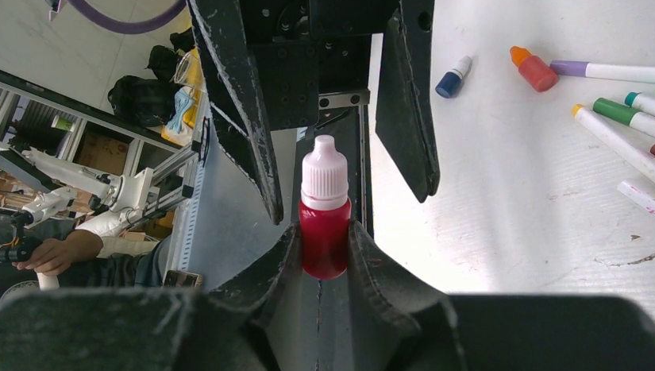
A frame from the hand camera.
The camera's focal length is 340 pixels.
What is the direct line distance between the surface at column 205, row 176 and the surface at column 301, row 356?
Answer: Around 31.8 in
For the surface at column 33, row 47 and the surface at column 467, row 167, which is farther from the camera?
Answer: The surface at column 33, row 47
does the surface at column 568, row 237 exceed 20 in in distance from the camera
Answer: No
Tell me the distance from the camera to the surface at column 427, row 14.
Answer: Around 6.5 in
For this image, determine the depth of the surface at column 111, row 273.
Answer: Around 39.4 in
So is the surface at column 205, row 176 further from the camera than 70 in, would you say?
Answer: No
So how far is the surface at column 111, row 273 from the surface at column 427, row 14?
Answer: Around 44.6 in
